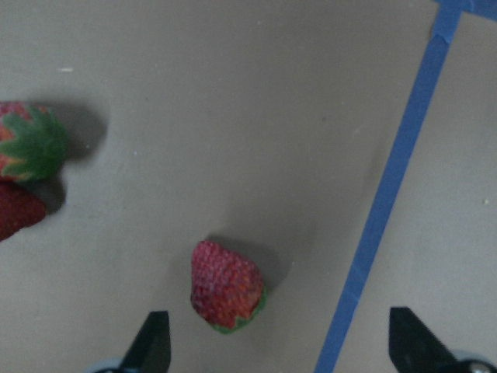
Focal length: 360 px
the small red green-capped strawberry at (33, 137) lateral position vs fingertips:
3.6 inches to the left.
